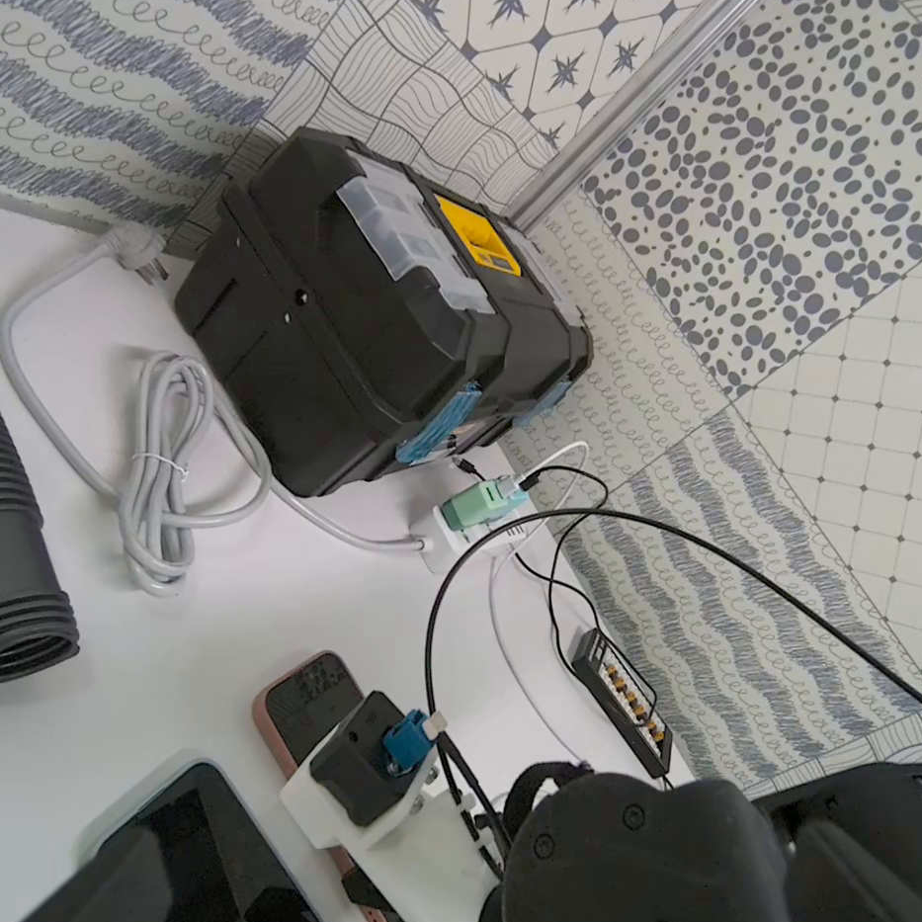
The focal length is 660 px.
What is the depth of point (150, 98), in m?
0.468
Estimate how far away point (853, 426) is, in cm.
68.5
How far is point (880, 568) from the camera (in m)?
0.678
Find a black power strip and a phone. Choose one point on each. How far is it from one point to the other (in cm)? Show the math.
Black power strip: pixel (625, 697), depth ≈ 67.9 cm
Phone: pixel (315, 697), depth ≈ 38.7 cm
Gap in the image plane ≈ 25.9 cm
Depth gap = 67.9 − 38.7 = 29.2 cm
Distance = √(gap in the image plane² + depth gap²) = √(25.9² + 29.2²) = 39.0 cm
